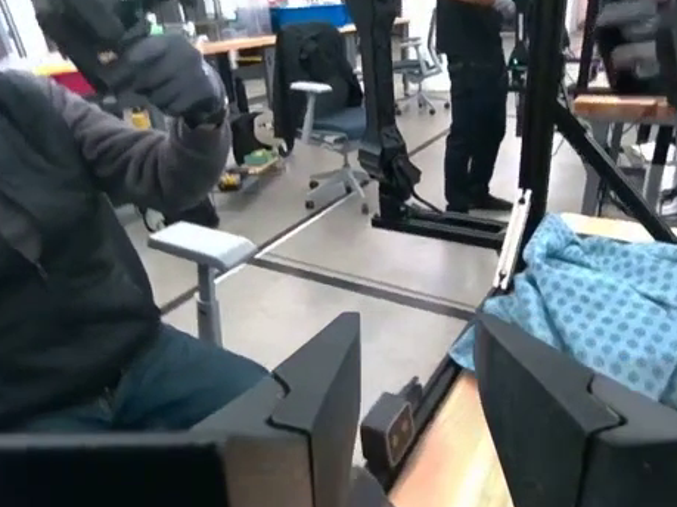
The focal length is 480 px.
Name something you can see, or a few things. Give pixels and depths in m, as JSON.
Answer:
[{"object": "person", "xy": [28, 285], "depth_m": 0.682}]

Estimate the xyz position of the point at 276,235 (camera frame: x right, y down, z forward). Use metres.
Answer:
(-0.369, -0.113, 2.962)

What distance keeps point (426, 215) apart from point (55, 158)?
0.575m

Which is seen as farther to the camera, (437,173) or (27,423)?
(437,173)

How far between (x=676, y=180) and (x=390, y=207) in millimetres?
2563

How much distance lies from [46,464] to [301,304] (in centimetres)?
225.2

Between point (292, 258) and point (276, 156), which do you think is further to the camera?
point (276, 156)

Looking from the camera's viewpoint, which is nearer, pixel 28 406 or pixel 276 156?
pixel 28 406

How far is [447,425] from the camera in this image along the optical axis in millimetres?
456

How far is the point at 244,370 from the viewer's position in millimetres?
868

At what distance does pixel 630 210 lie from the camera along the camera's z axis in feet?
2.013

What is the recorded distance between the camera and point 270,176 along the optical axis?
394.8 centimetres

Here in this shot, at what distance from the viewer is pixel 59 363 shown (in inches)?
28.04

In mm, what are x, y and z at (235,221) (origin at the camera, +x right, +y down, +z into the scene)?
(-664, -208, 3193)

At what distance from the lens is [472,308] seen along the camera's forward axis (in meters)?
2.105

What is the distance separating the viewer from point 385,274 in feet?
7.985

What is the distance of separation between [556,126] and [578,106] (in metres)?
1.240

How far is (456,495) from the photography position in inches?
15.29
